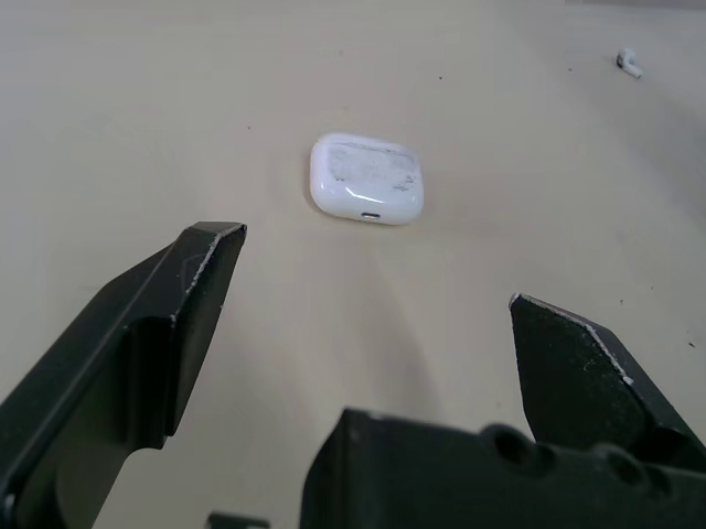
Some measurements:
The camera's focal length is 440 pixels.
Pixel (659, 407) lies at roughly 2.6 inches from the camera.
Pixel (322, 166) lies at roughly 7.1 inches from the camera.
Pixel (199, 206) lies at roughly 6.6 inches from the camera.
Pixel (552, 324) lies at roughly 3.4 inches from the camera.
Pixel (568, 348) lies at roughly 3.2 inches from the camera.
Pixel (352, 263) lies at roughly 6.3 inches from the camera.
